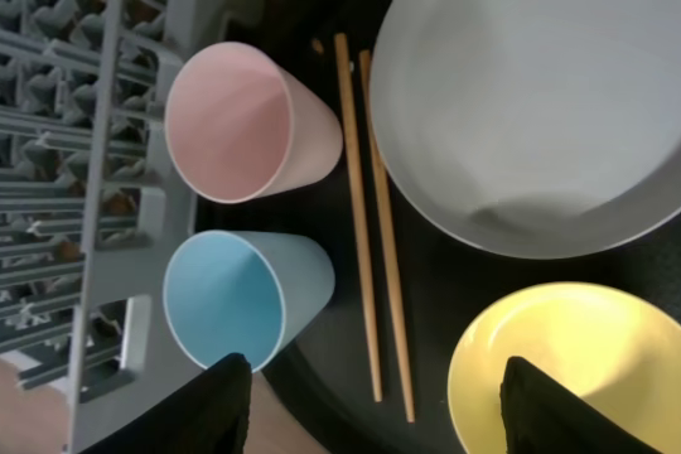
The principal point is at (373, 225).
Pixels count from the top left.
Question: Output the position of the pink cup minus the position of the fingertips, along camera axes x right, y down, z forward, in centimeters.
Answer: [-7.1, -8.6, 15.2]

